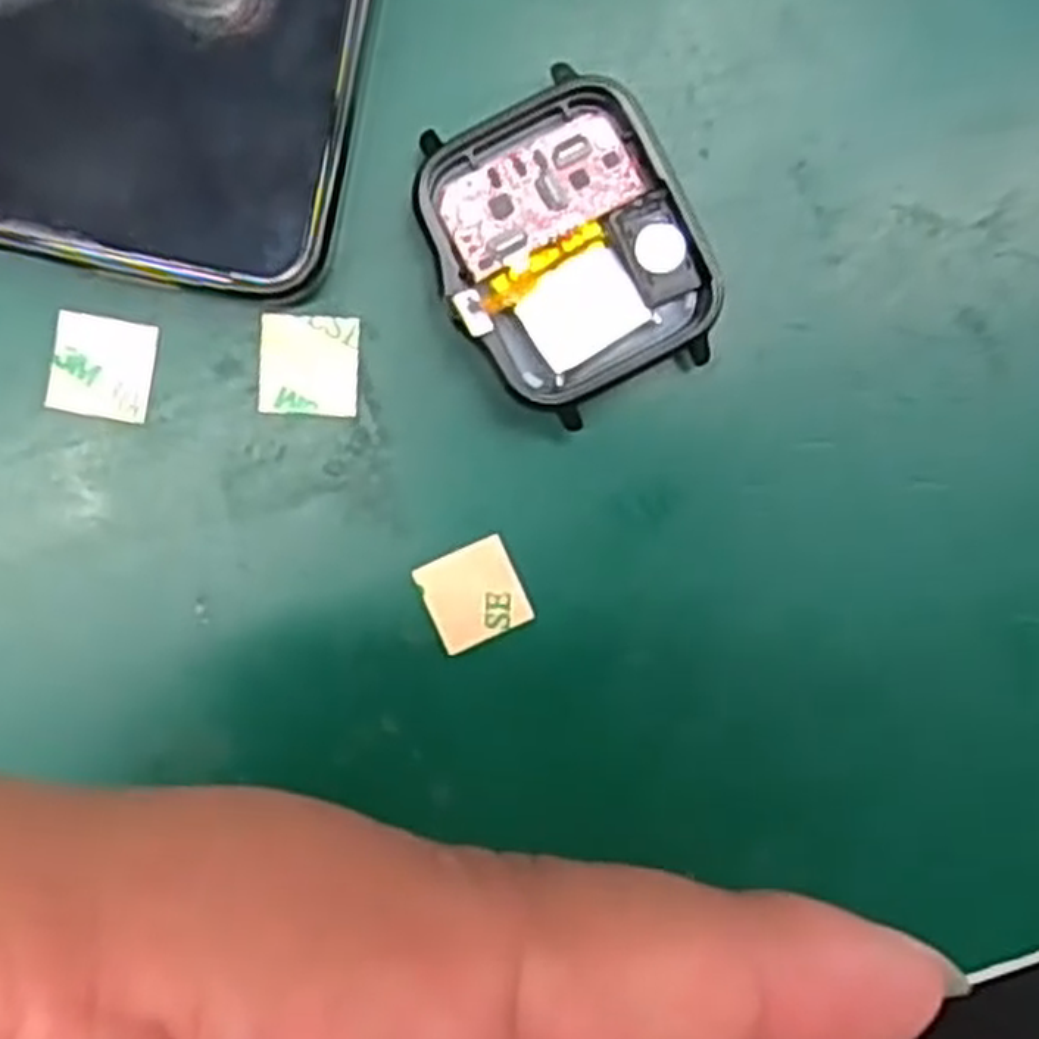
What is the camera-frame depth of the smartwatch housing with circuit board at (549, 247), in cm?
16.9
